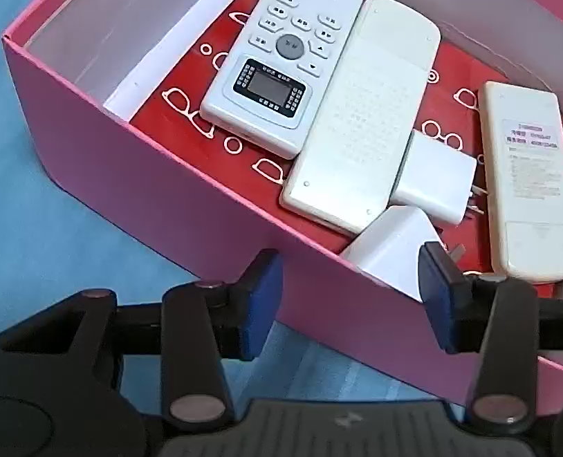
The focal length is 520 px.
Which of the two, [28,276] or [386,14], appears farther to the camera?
[386,14]

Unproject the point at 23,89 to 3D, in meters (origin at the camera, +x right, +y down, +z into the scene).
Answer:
(-0.097, -0.047, 0.171)

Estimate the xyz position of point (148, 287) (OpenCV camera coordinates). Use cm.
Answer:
(-6.4, 2.9, 24.3)

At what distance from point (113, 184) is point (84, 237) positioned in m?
0.057

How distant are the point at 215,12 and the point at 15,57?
0.176m

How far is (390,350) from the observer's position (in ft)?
0.698

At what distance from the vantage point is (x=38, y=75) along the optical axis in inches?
6.14

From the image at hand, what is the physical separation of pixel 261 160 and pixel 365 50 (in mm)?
86

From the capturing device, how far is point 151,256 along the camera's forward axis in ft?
0.814

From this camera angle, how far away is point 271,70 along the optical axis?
0.260m

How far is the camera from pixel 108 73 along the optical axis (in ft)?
0.817

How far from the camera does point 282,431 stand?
0.063m

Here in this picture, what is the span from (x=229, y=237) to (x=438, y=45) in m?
0.204

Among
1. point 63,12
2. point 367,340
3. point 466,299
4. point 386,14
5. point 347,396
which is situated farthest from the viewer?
point 386,14

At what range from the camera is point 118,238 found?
0.247 metres

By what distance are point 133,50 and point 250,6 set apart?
74 millimetres

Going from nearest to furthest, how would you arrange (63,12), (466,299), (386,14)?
(466,299)
(63,12)
(386,14)

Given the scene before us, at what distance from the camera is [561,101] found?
0.301m

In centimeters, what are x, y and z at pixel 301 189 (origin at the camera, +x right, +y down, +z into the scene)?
(1.0, -1.9, 25.1)

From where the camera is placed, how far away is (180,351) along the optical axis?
0.081 m

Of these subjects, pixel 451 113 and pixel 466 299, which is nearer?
pixel 466 299

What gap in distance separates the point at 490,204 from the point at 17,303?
250mm

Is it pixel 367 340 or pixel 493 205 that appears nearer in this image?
pixel 367 340
